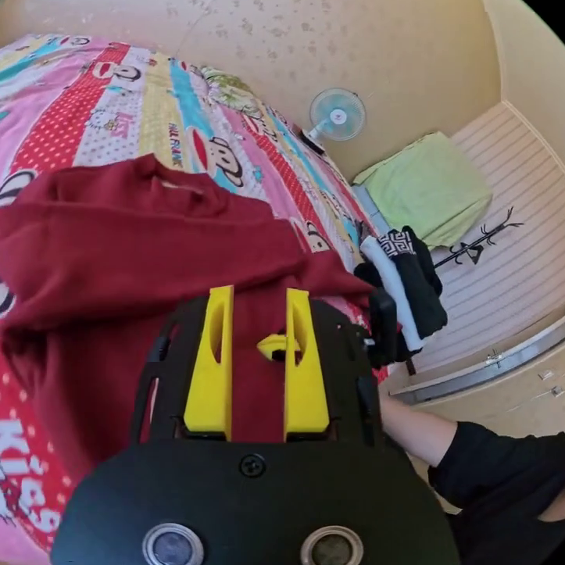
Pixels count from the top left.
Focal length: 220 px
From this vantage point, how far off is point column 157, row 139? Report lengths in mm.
It's about 338 millimeters away.
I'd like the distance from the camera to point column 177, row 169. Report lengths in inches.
Around 13.4 inches.
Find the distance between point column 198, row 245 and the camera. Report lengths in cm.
26.0 centimeters.
